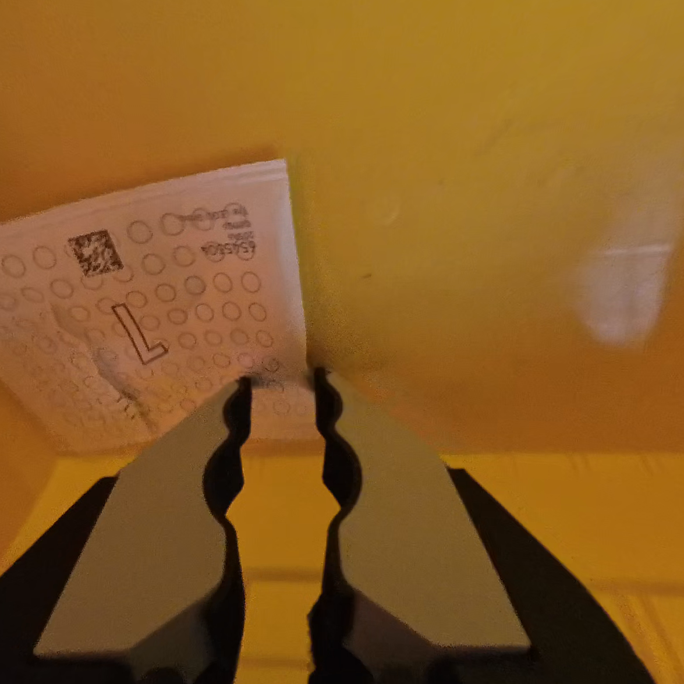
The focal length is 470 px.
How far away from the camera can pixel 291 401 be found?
15.6 centimetres

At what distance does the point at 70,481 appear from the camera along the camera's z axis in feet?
0.559

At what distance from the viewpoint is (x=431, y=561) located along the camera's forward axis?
0.073 metres

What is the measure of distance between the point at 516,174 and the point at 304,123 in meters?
0.050

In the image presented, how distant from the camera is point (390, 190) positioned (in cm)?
12.4

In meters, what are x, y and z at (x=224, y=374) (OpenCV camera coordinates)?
(-0.038, 0.011, 0.148)

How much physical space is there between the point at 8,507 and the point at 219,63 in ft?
0.511

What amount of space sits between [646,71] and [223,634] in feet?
0.441

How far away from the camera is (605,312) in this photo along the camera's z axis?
0.142 meters

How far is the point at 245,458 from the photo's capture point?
0.177 metres

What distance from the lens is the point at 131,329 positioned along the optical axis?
0.455 ft

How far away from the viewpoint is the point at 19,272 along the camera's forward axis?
0.413 ft

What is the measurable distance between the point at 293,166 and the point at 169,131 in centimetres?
3.0

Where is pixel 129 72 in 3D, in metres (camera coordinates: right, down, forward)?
(-0.047, -0.058, 0.110)

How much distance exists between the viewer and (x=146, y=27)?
10.6cm

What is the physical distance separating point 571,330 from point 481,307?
0.028m

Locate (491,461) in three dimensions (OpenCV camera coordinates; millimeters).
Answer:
(53, 44, 172)
